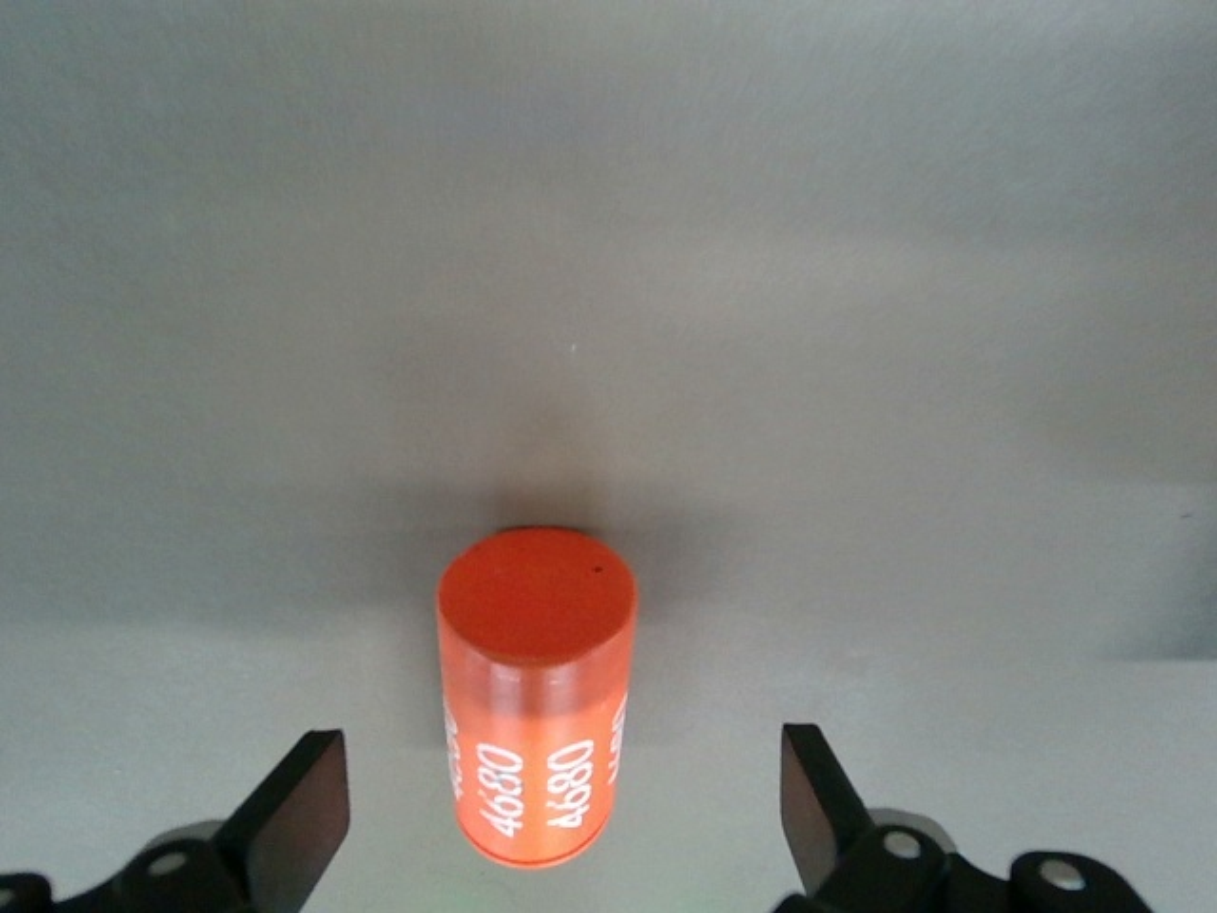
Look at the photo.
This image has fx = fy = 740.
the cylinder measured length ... 0.09 meters.
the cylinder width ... 0.04 meters.
